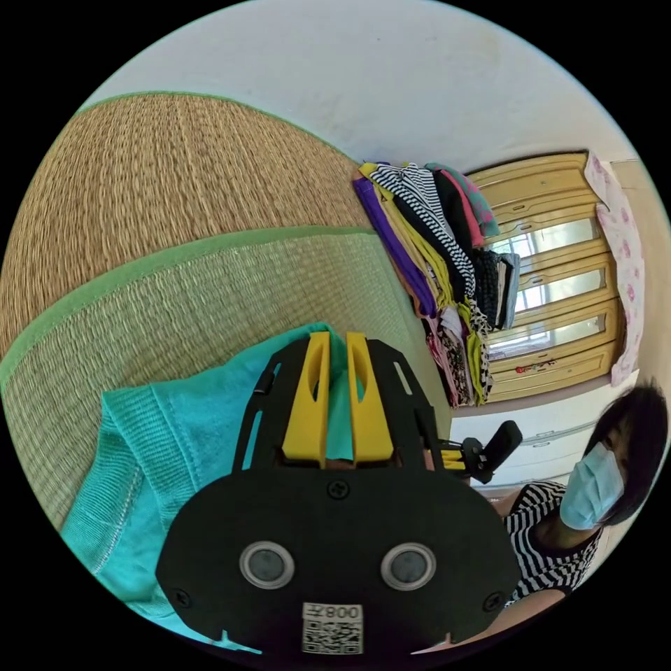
Camera-to-spot at (215, 329) range (cm)? Just the number.
16.4
Camera-to-spot at (376, 202) range (cm)? Just the number.
51.0
Camera-to-spot at (478, 257) range (cm)? Just the number.
109.6
